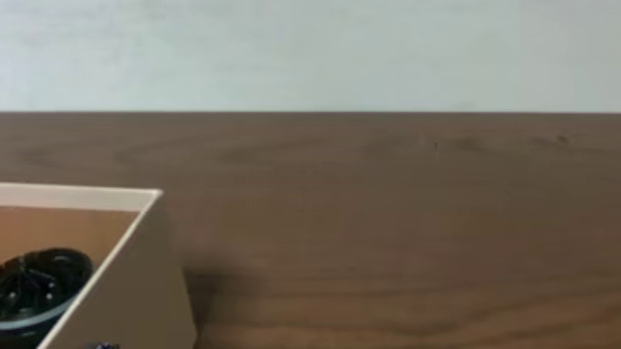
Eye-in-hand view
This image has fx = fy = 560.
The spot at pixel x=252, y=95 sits 62.3 centimeters from the camera.
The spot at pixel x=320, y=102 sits 61.6 centimeters from the camera.
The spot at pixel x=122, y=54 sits 61.7 centimeters from the camera.
